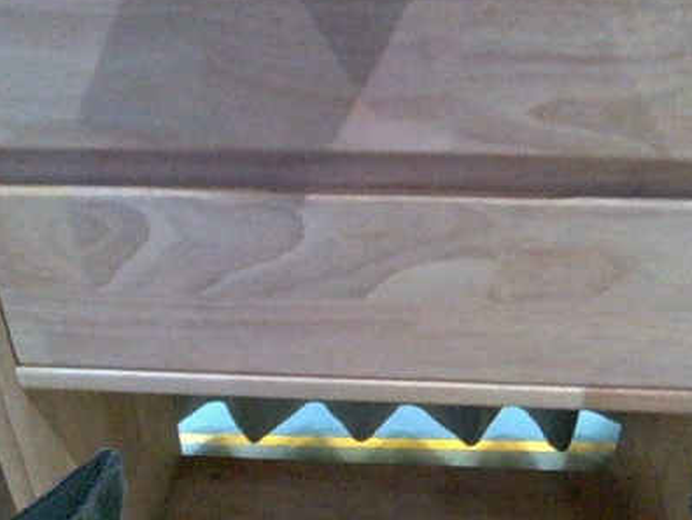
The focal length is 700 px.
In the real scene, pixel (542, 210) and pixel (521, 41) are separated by 9.8 centimeters, point to point.
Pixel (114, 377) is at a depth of 49.1 centimeters.
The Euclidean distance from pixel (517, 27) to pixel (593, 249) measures 14.0 centimeters.
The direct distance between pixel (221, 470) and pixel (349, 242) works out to 57.7 centimeters.
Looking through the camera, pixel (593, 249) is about 42.0 centimeters away.
